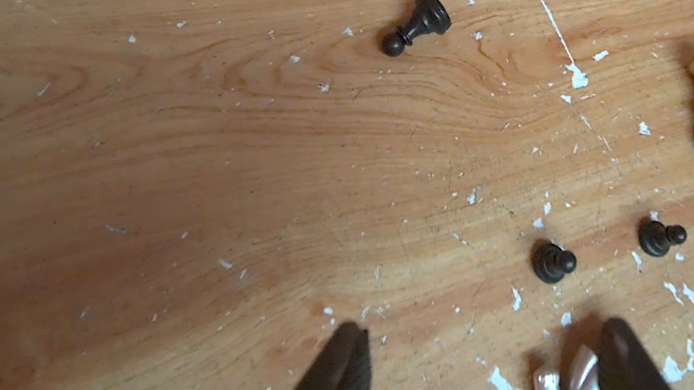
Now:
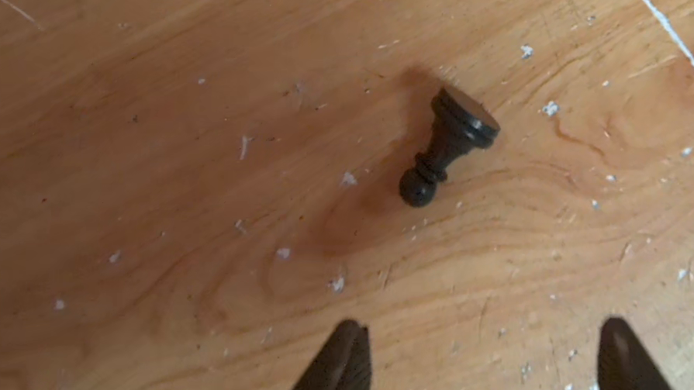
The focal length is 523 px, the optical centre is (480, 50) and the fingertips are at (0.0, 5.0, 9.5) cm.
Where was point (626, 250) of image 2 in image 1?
[505, 126]
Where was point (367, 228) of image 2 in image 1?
[352, 62]
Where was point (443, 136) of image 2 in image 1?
[420, 15]
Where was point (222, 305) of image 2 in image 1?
[245, 75]
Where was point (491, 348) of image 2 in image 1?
[411, 155]
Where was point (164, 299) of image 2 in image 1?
[206, 59]
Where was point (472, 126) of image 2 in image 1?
[440, 11]
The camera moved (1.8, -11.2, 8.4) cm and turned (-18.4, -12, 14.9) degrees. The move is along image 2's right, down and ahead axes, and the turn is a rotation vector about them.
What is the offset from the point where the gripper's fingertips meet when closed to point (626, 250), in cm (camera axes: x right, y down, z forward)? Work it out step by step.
In image 1: (505, 126)
Lens distortion: small
Corrected for the turn = (505, 126) rotated by (18.4, 12, -14.9) degrees = (615, -67)
Shift in y = -67 - 250 = -317 px
Pixels from centre = -67 - 50 = -117 px
Depth = (focal length × move down - pixels from centre × move ahead) / shift = (523 × (-11.2) - (-117) × 8.4) / (-317) = (-5857.6 - (-982.8)) / (-317) = -4874.8 / (-317) = 15.4 cm
Right of the camera ≈ 4.3 cm
Down from the camera ≈ 5.5 cm
Offset = (right, down, depth) - fingertips = (4.3, 5.5, 15.4) - (0.0, 5.0, 9.5) = (4.3, 0.5, 5.9) cm
If I closed now, would that point be between the fingertips? no
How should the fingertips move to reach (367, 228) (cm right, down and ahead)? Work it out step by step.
In image 1: (352, 62)
Lens distortion: small
Corrected for the turn = (352, 62) rotated by (18.4, 12, -14.9) degrees = (446, -88)
Shift in y = -88 - 228 = -316 px
Pixels from centre = -88 - 50 = -138 px
Depth = (focal length × move down - pixels from centre × move ahead) / shift = (523 × (-11.2) - (-138) × 8.4) / (-316) = (-5857.6 - (-1159.2)) / (-316) = -4698.4 / (-316) = 14.9 cm
Right of the camera ≈ -3.2 cm
Down from the camera ≈ 4.8 cm
Offset = (right, down, depth) - fingertips = (-3.2, 4.8, 14.9) - (0.0, 5.0, 9.5) = (-3.2, -0.2, 5.4) cm
If I closed now, would that point be between the fingertips? no
